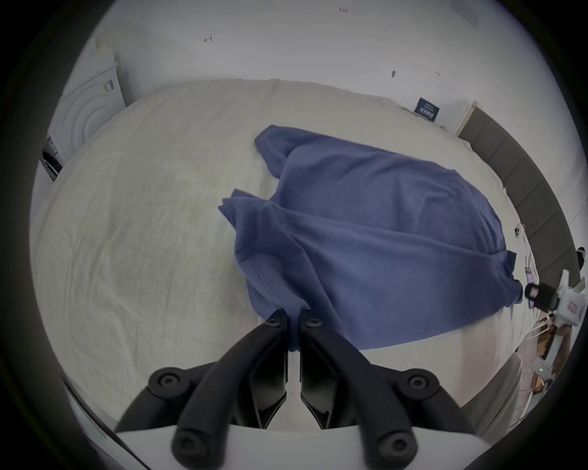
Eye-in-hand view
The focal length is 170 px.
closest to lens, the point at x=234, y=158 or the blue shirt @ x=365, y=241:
blue shirt @ x=365, y=241
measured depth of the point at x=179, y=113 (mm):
322
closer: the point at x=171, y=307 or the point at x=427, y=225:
point at x=171, y=307
